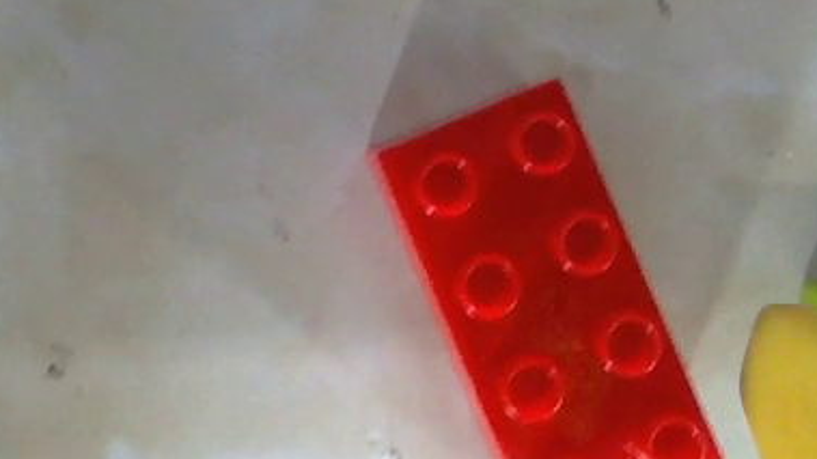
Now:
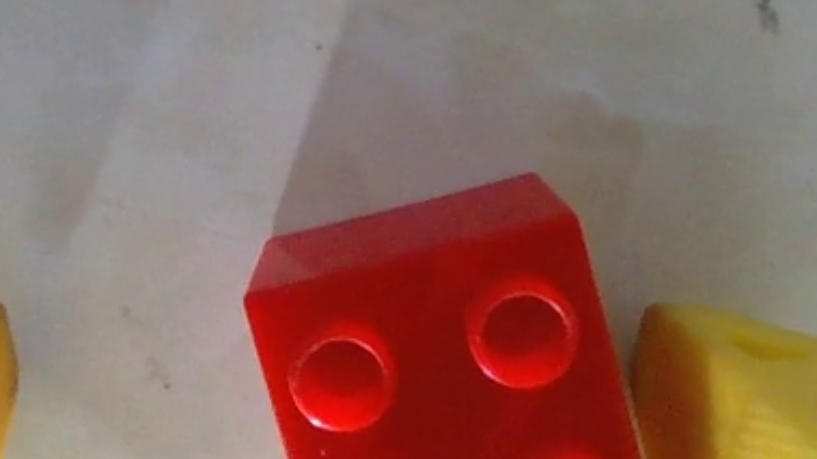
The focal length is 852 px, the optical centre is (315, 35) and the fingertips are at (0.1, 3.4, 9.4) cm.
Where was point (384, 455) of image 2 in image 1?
[474, 230]
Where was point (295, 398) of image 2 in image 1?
[418, 199]
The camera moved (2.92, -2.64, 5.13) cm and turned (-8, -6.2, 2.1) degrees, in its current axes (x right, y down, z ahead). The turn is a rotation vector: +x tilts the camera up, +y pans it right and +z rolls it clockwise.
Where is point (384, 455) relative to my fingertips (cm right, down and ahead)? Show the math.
In image 1: (474, 230)
Lens distortion: small
Corrected for the turn = (474, 230) rotated by (8, 6.2, -2.1) degrees = (572, 104)
Disparity in y = 104 − 455 = -351 px
Pixels from centre = 104 − 35 = 69 px
Depth = (focal length × move down − pixels from centre × move ahead) ÷ disparity = (852 × (-2.64) − 69 × 5.13) ÷ (-351) = (-2249.28 − 353.97) ÷ (-351) = -2603.25 ÷ (-351) = 7.4 cm
Right of the camera = (x − centre x) × depth ÷ focal length = (384 − 315) × 7.4 ÷ 852 = 0.6 cm
Down from the camera = (y − centre y) × depth ÷ focal length = (455 − 35) × 7.4 ÷ 852 = 3.6 cm
From the fingertips = (right, down, depth) − fingertips = (0.6, 3.6, 7.4) − (0.1, 3.4, 9.4) = (0.5, 0.2, -2.0) cm
Between the fingers? yes
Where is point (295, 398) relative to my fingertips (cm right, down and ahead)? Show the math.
In image 1: (418, 199)
Lens distortion: small
Corrected for the turn = (418, 199) rotated by (8, 6.2, -2.1) degrees = (515, 74)
Disparity in y = 74 − 398 = -324 px
Pixels from centre = 74 − 35 = 39 px
Depth = (focal length × move down − pixels from centre × move ahead) ÷ disparity = (852 × (-2.64) − 39 × 5.13) ÷ (-324) = (-2249.28 − 200.07) ÷ (-324) = -2449.35 ÷ (-324) = 7.6 cm
Right of the camera = (x − centre x) × depth ÷ focal length = (295 − 315) × 7.6 ÷ 852 = -0.2 cm
Down from the camera = (y − centre y) × depth ÷ focal length = (398 − 35) × 7.6 ÷ 852 = 3.2 cm
From the fingertips = (right, down, depth) − fingertips = (-0.2, 3.2, 7.6) − (0.1, 3.4, 9.4) = (-0.3, -0.2, -1.8) cm
Between the fingers? yes
